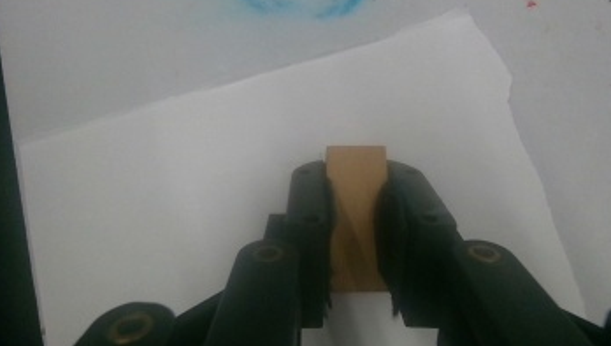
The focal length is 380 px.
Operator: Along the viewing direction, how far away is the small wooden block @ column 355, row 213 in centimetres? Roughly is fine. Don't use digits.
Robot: Nine centimetres
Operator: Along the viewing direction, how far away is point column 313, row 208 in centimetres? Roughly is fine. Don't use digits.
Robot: Eight centimetres
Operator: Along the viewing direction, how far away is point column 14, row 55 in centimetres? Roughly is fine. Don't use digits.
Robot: Thirteen centimetres
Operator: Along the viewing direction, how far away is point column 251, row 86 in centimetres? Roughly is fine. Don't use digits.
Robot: Thirteen centimetres
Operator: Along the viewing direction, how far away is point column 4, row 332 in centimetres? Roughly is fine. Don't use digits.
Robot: Ten centimetres
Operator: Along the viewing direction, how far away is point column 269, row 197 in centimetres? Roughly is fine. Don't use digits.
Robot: Eleven centimetres
